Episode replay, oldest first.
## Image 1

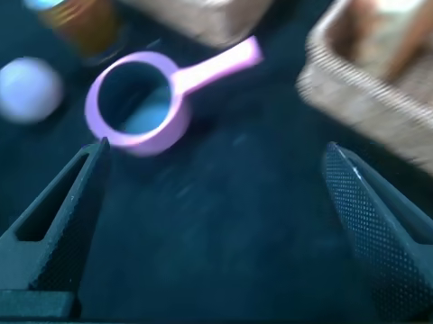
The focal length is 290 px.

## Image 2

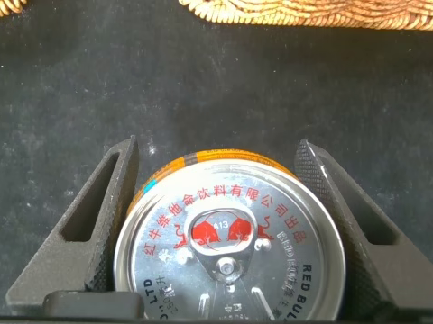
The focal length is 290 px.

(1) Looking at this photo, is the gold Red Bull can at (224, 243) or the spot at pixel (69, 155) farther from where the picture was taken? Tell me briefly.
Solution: The spot at pixel (69, 155) is further.
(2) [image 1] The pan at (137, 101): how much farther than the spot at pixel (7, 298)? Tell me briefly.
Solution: 26.4 centimetres.
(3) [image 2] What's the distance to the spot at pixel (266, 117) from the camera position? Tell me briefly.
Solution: Looks like 16.2 centimetres.
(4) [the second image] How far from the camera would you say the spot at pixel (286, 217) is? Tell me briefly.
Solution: Estimated at 8.4 centimetres.
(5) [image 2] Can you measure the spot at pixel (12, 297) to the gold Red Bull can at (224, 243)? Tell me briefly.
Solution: It comes to 5.3 centimetres.
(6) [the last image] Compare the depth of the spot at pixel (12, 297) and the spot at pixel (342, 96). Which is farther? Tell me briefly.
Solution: It would be the spot at pixel (342, 96).
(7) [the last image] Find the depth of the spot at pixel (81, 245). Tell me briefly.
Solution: Depth: 7.8 centimetres.
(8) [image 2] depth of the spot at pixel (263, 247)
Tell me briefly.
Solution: The spot at pixel (263, 247) sits about 8.3 centimetres away.
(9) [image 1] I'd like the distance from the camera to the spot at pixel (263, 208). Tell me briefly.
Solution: It's roughly 27.8 centimetres from the lens.
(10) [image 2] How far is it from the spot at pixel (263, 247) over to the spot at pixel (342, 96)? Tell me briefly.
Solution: Around 11.4 centimetres.
